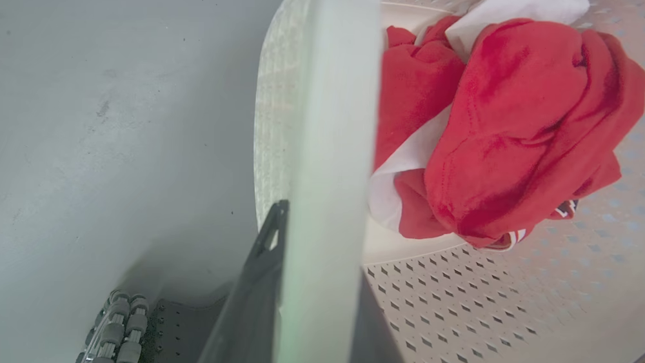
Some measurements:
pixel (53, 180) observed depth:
36.4 centimetres
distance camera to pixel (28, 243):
36.9 centimetres
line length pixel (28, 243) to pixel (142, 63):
26.8 centimetres
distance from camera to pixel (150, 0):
36.0 centimetres
